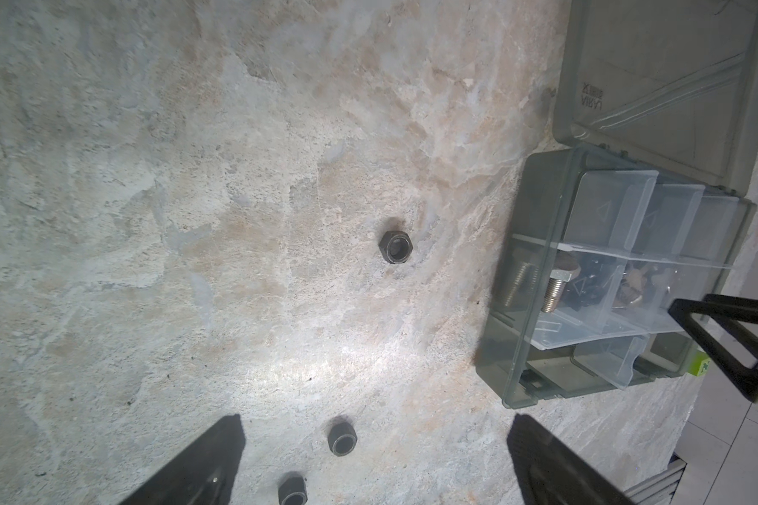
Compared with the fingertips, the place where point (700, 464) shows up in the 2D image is lower.
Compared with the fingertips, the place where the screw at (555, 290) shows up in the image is higher.
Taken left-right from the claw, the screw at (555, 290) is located 16.0 centimetres to the right.
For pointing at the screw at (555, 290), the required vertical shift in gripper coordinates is down.
